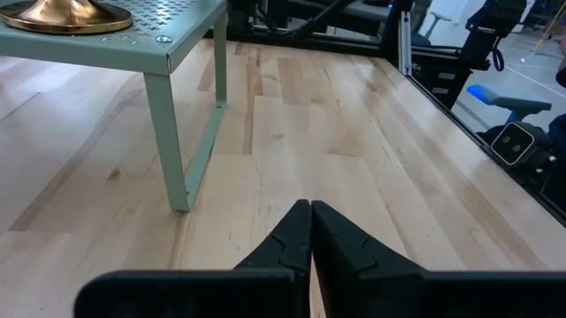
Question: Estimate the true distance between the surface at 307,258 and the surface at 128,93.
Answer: Close to 0.40 metres.

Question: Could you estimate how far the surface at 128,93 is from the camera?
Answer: Estimated at 0.39 metres.

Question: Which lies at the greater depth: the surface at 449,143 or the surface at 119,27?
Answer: The surface at 449,143 is further away.

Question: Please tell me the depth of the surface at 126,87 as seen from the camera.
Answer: Maybe 0.40 metres.

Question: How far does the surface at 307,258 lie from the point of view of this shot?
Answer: That's 0.06 metres.

